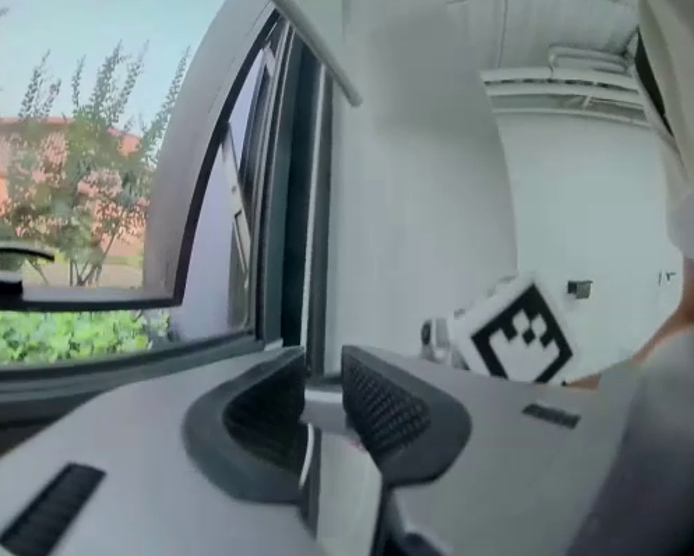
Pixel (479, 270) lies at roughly 8.6 inches from the camera.
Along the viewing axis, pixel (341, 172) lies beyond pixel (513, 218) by 2.8 inches.
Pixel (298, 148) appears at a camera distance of 10.0 inches.
